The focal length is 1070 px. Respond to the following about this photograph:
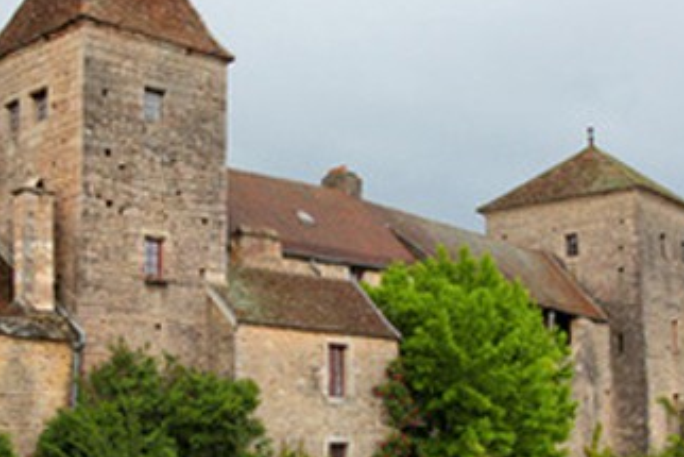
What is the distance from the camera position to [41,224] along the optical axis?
68.1 feet

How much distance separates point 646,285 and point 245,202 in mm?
18372

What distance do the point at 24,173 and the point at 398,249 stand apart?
40.6 feet

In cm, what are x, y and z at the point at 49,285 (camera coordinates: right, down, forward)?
(-575, 113, 2066)

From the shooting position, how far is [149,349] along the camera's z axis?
2152 cm

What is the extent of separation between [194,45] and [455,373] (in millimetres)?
9431

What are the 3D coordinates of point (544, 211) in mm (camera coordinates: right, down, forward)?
(7947, -647, 42711)

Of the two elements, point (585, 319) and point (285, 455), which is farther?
point (585, 319)

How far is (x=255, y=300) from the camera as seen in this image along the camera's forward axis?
22989 millimetres

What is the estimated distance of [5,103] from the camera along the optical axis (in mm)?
23598

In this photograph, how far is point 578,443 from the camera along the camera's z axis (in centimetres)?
3561

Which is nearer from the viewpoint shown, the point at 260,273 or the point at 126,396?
the point at 126,396

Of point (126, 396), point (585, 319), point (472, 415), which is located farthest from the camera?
point (585, 319)

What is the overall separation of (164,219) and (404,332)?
6.66 meters

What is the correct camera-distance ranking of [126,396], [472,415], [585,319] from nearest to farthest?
[126,396] < [472,415] < [585,319]

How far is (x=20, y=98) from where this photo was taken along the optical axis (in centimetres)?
2313

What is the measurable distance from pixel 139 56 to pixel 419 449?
10807mm

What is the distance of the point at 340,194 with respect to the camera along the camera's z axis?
110 feet

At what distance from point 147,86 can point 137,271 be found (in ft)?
13.2

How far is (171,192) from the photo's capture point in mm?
22736

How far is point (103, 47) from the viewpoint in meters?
22.1

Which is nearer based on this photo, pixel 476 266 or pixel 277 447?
pixel 277 447

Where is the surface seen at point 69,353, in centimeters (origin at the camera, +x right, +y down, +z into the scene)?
(-522, 239, 2003)
